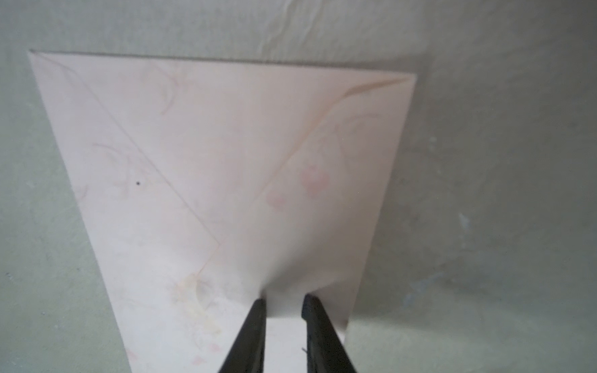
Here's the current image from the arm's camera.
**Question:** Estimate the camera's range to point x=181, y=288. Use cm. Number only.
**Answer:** 10.0

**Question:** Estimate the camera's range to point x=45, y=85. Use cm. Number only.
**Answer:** 6.8

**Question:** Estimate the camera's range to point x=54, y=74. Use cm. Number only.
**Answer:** 6.7

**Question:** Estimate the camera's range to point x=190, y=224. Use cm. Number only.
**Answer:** 8.5

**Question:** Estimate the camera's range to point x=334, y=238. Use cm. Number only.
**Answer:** 8.3

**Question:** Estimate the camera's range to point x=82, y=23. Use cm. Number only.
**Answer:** 6.1

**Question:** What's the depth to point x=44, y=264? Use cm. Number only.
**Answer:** 10.2

